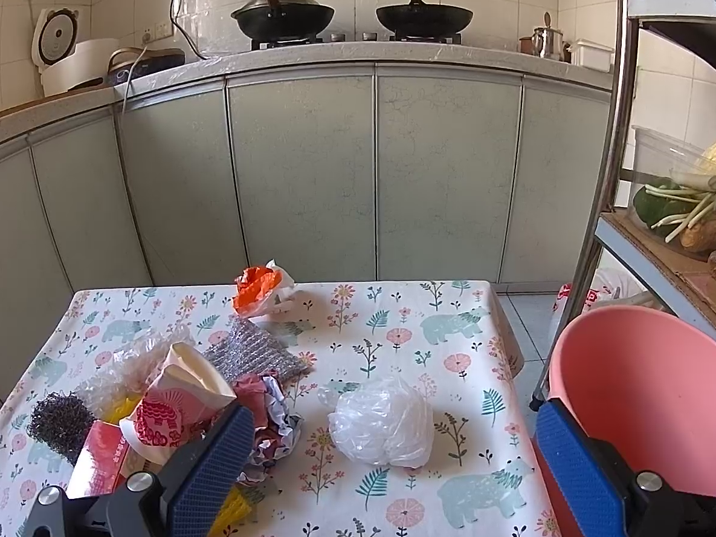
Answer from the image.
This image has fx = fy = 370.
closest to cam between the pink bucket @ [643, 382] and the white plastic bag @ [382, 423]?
Pretty sure it's the white plastic bag.

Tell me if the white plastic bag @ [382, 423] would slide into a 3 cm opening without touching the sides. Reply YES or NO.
NO

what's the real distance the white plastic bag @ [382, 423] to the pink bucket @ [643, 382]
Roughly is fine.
Around 0.30 m.

